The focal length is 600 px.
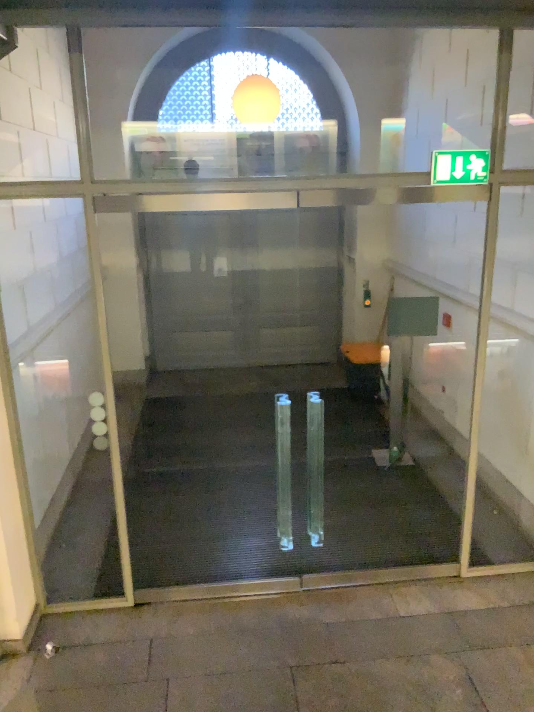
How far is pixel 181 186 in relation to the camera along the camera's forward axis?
12.2ft

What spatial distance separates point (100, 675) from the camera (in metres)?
3.69

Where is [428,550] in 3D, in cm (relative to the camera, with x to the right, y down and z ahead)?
(132, 164, 484)

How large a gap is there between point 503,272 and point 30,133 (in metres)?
3.83

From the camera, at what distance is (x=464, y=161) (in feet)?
12.3

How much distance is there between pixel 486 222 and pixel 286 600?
2.99 meters

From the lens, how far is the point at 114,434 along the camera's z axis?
3951 mm

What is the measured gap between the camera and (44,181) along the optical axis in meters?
3.67

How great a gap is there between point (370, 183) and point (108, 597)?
344 cm

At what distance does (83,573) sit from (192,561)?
32.6 inches

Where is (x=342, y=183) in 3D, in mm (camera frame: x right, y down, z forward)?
(487, -1051, 3812)

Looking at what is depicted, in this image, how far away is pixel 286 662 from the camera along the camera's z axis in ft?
12.4

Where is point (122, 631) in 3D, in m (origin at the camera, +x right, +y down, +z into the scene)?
(-0.97, 1.92, 4.05)

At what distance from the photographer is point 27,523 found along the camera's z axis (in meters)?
4.02

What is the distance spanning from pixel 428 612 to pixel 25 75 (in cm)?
504

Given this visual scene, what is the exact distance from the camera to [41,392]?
4.95m

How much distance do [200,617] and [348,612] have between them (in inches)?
40.8

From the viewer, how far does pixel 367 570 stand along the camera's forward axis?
15.3ft
